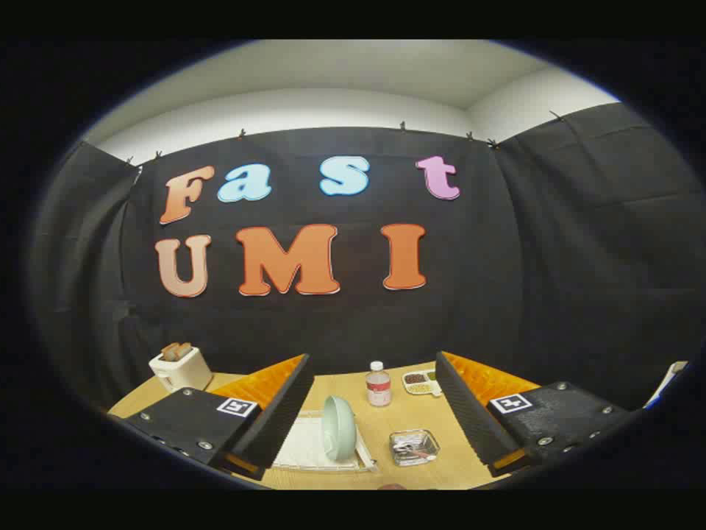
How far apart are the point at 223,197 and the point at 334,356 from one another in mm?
786

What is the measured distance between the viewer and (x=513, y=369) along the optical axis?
828mm

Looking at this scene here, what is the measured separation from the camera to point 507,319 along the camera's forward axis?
0.86 metres

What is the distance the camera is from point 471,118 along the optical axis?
51.54 inches

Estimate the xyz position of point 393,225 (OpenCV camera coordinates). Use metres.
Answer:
(0.142, -0.162, 0.842)

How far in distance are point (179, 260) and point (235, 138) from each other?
60.1 cm

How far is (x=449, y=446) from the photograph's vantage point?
0.32 m

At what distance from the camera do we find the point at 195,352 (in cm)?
58.6

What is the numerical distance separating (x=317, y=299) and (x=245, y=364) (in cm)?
41.0

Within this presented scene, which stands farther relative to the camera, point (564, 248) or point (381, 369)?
point (564, 248)

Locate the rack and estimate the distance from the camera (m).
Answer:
[301, 450], 0.342 m

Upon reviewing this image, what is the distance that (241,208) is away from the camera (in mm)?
785

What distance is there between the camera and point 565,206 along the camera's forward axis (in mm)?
622

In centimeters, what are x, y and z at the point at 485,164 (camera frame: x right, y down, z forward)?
(60.3, -54.3, 90.2)

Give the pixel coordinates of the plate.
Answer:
[338,428]

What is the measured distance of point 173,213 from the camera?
2.434ft

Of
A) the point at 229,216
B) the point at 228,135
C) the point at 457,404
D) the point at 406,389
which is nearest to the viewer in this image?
the point at 457,404

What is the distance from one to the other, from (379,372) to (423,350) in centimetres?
40.9

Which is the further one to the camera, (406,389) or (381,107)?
(381,107)
